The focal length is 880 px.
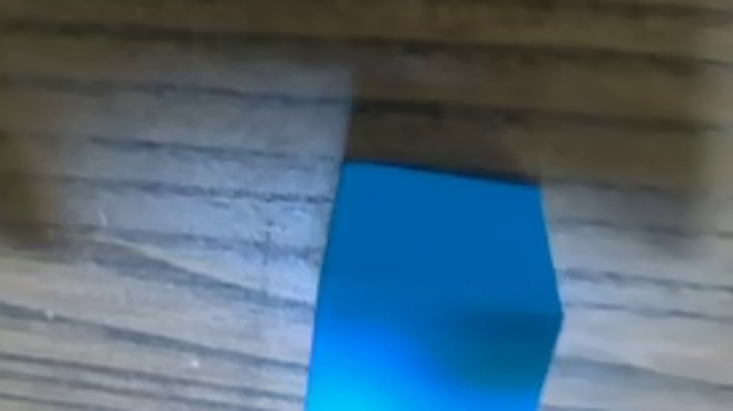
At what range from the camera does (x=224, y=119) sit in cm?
11.2

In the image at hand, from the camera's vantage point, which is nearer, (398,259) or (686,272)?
(398,259)

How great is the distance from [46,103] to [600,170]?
7.1 centimetres

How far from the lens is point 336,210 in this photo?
0.103 metres

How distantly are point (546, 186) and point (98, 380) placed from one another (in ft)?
0.242

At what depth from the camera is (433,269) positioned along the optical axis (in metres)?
0.095

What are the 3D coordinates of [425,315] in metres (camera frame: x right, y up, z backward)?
(0.006, -0.012, -0.092)

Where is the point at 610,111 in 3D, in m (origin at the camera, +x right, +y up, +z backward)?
(0.030, 0.012, -0.108)

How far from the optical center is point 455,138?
0.111 meters

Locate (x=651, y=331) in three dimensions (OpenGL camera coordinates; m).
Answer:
(0.041, -0.018, -0.124)

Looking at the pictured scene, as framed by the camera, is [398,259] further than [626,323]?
No

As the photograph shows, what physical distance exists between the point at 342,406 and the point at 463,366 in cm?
1.4

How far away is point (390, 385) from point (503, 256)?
1.9cm

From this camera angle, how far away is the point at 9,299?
128 mm

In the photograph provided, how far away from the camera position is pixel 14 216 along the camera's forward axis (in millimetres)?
121

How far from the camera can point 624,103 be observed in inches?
4.22

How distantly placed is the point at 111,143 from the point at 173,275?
0.021 metres

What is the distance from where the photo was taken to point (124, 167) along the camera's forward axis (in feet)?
0.381

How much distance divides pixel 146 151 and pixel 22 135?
0.053ft

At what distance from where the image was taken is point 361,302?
9.3 centimetres
